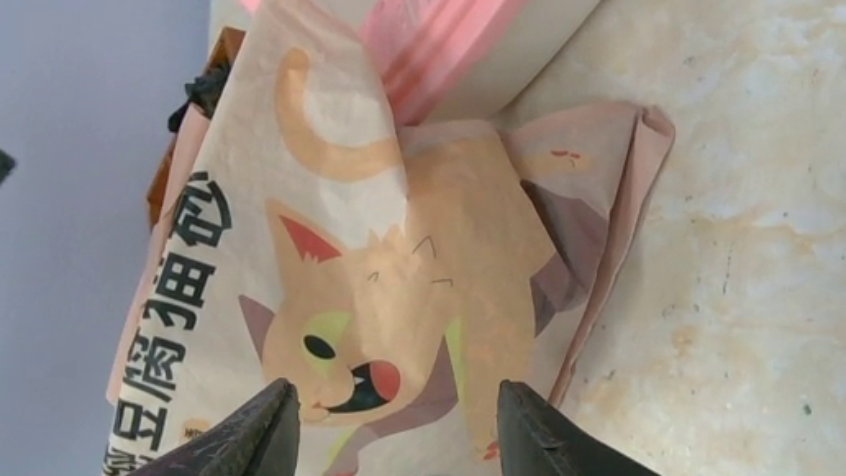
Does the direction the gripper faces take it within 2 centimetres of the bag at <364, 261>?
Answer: No.
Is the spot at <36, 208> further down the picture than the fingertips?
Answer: No.
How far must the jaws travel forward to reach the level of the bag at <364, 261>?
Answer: 9.1 centimetres.
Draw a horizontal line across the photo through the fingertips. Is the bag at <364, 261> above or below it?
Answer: Above.
